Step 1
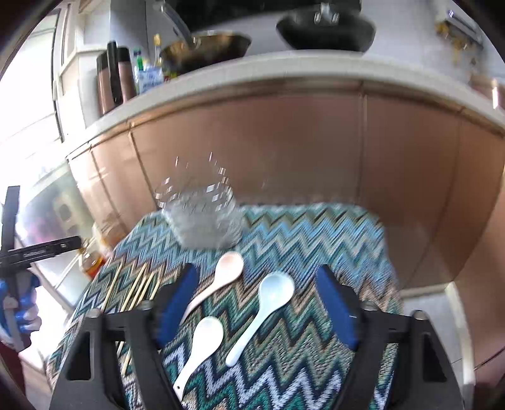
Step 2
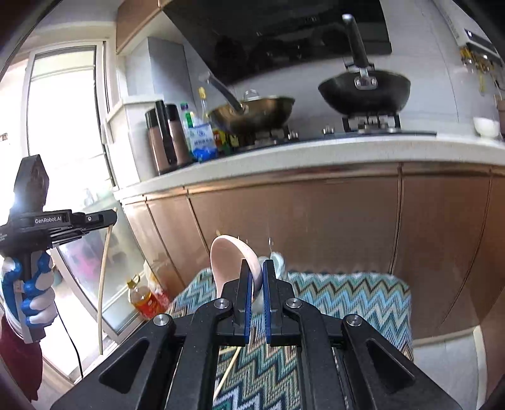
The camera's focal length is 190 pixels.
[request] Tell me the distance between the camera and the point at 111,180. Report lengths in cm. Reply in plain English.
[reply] The point at 111,180 appears at a camera distance of 91.4 cm.
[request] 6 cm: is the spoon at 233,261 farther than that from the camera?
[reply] yes
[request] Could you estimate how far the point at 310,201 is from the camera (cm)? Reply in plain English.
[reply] The camera sees the point at 310,201 at a depth of 42.0 cm.
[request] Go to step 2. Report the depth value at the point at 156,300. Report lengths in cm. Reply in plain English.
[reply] The point at 156,300 appears at a camera distance of 94.2 cm.
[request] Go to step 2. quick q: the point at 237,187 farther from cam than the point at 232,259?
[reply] yes
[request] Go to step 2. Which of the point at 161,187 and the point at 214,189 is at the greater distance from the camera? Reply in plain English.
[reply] Measured from the camera, the farther of the point at 161,187 and the point at 214,189 is the point at 161,187.
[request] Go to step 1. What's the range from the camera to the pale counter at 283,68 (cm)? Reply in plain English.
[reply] Seen from the camera, the pale counter at 283,68 lies at a depth of 27.4 cm.
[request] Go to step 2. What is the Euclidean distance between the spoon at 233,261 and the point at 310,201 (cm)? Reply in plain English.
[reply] The distance separating the spoon at 233,261 and the point at 310,201 is roughly 32.0 cm.
